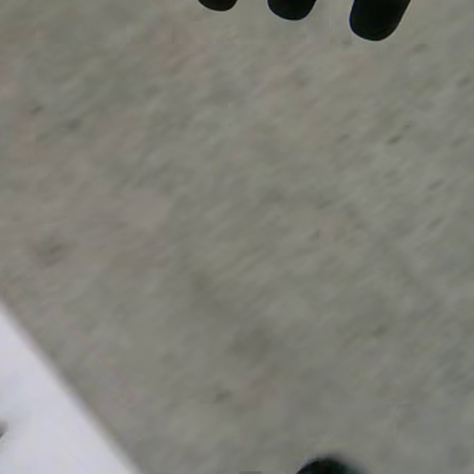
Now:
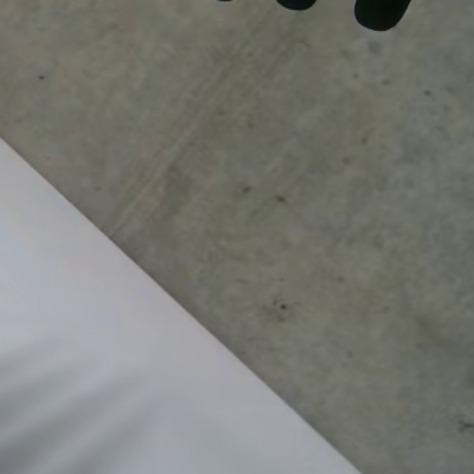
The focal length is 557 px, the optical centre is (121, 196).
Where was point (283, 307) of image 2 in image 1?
[55, 248]
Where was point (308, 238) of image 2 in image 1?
[96, 173]
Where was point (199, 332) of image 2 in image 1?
out of view
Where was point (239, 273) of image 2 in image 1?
[14, 204]
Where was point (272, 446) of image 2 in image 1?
out of view
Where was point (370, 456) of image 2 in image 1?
[122, 422]
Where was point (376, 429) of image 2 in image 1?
[132, 393]
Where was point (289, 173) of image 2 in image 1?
[87, 96]
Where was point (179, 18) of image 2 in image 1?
out of view
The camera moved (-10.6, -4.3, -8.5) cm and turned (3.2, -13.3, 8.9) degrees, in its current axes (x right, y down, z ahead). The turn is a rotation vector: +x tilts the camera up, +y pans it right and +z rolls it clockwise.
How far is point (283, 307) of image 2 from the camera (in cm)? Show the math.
Same point in image 1: (55, 248)
Lens distortion: small
Corrected for the turn = (55, 248) rotated by (-3.2, 13.3, -8.9) degrees = (196, 279)
Parallax in x = 196 - 283 = -87 px
Pixels from centre = 196 - 121 = 75 px
Depth = (focal length × move right - pixels from centre × move ahead) / parallax = (557 × (-10.6) - 75 × (-8.5)) / (-87) = (-5904.2 - (-637.5)) / (-87) = -5266.7 / (-87) = 60.5 cm
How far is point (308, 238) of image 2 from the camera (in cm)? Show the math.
Same point in image 1: (96, 173)
Lens distortion: small
Corrected for the turn = (96, 173) rotated by (-3.2, 13.3, -8.9) degrees = (225, 198)
Parallax in x = 225 - 308 = -83 px
Pixels from centre = 225 - 121 = 104 px
Depth = (focal length × move right - pixels from centre × move ahead) / parallax = (557 × (-10.6) - 104 × (-8.5)) / (-83) = (-5904.2 - (-884)) / (-83) = -5020.2 / (-83) = 60.5 cm
